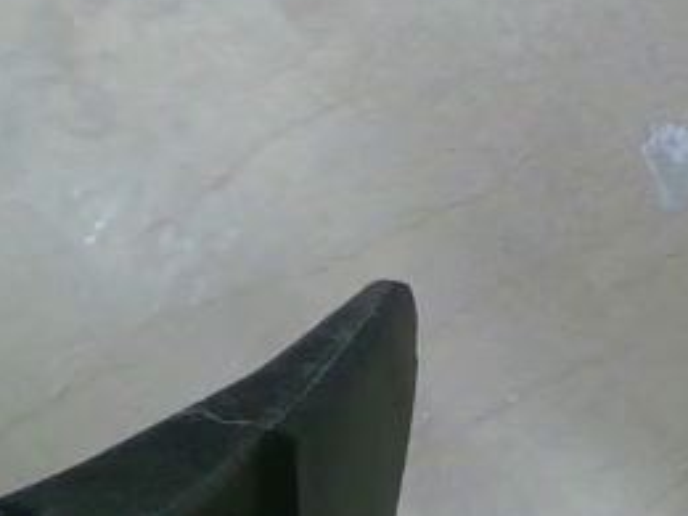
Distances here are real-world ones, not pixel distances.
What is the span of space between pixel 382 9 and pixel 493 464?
0.093 metres

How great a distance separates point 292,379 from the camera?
0.113 metres

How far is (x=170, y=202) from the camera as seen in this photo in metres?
0.245

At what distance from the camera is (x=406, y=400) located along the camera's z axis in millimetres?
147

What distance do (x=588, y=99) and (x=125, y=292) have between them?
101 mm

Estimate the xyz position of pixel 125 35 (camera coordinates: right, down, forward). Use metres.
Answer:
(-0.042, -0.045, 0.245)

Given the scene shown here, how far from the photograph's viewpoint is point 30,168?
0.253 metres

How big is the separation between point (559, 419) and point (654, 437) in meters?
0.019

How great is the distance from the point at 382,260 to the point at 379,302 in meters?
0.096

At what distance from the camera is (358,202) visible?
235 millimetres

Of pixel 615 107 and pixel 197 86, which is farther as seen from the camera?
pixel 197 86

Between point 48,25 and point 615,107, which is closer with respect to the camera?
point 615,107

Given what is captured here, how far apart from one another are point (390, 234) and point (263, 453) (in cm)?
14.1

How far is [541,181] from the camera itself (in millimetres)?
225

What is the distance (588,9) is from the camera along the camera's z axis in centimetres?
21.9

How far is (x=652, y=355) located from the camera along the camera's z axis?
0.222 metres

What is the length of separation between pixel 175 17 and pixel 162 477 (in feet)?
0.541

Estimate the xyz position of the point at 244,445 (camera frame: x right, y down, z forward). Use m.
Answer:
(-0.007, 0.015, 0.096)

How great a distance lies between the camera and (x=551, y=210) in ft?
0.738

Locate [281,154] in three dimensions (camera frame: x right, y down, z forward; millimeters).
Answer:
(-11, -21, 238)
